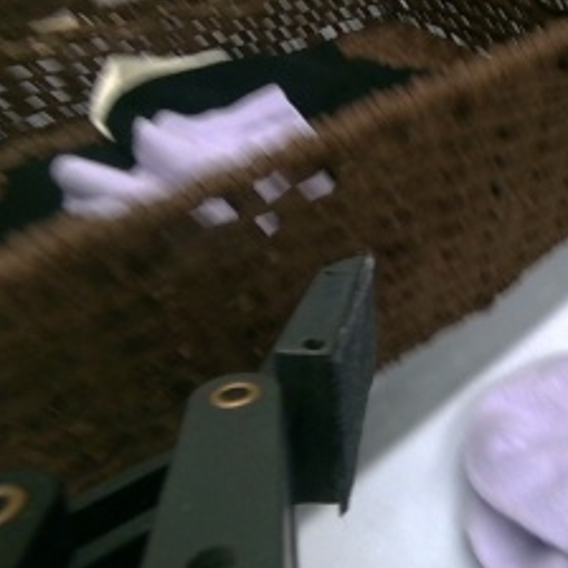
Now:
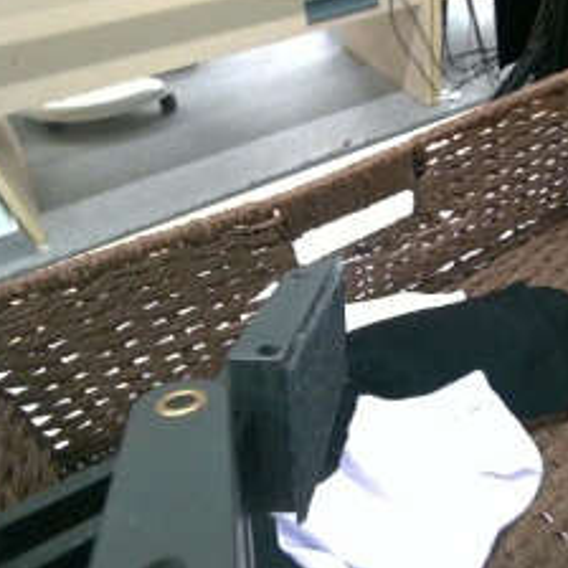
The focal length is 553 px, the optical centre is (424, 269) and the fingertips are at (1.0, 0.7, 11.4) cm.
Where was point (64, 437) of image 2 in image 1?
out of view
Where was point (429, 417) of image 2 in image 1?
[230, 126]
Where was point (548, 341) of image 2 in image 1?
[350, 82]
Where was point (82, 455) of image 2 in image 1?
out of view
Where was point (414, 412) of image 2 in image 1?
[217, 126]
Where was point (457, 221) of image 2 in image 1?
out of view
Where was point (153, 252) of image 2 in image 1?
out of view
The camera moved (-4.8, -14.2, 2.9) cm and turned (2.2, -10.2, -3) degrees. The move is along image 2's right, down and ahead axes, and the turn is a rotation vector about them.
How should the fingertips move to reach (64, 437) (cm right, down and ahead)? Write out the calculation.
Match in image 1: out of view, so can't triangulate
Estimated depth ≈ 27.2 cm
Right of the camera ≈ -17.9 cm
Down from the camera ≈ 8.4 cm
From the fingertips = (right, down, depth) - fingertips = (-17.9, 8.4, 27.2) - (1.0, 0.7, 11.4) = (-18.9, 7.7, 15.8) cm
Between the fingers? no
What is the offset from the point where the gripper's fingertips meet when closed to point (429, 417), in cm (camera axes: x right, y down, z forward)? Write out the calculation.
Match in image 1: (230, 126)
Lens distortion: small
With the camera's turn undone = (230, 126) rotated by (-2.2, 10.2, 3) degrees = (343, 147)
Shift in y = 147 - 417 = -270 px
Pixels from centre = 147 - 269 = -122 px
Depth = (focal length · move down - pixels from centre · move ahead) / shift = (553 · (-14.2) - (-122) · 2.9) / (-270) = (-7852.6 - (-353.8)) / (-270) = -7498.8 / (-270) = 27.8 cm
Right of the camera = (x - centre x) · depth / focal length = (429 - 424) · 27.8 / 553 = 0.3 cm
Down from the camera = (y - centre y) · depth / focal length = (417 - 269) · 27.8 / 553 = 7.4 cm
From the fingertips = (right, down, depth) - fingertips = (0.3, 7.4, 27.8) - (1.0, 0.7, 11.4) = (-0.7, 6.7, 16.4) cm
Between the fingers? no
